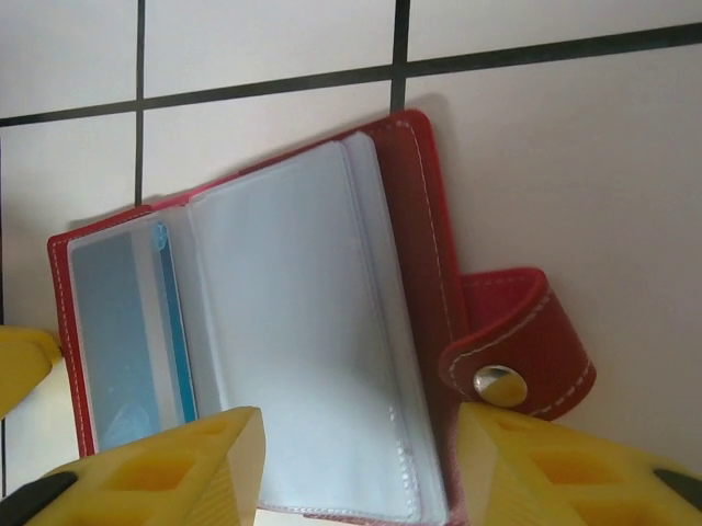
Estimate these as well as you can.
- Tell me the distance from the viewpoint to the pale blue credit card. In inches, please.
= 5.9
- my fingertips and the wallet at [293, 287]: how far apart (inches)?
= 1.7
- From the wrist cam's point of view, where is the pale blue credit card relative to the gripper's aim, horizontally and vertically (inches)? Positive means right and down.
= [-3.2, -0.1]
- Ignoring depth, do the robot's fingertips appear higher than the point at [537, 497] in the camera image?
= yes
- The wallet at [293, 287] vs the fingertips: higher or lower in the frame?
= higher
